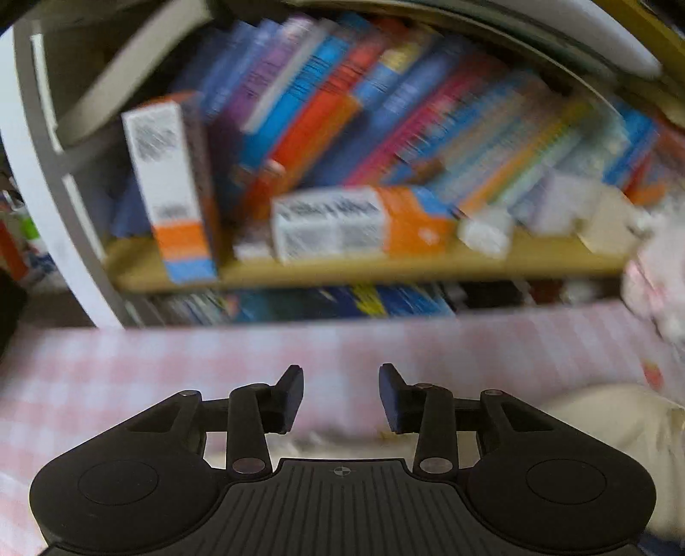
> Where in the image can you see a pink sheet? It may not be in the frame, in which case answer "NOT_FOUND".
(129,377)
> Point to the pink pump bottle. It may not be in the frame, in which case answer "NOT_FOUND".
NOT_FOUND
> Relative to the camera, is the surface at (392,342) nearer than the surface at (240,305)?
yes
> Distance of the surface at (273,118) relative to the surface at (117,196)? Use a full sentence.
The vector from the surface at (117,196) to the surface at (273,118) has a length of 18.3 centimeters.
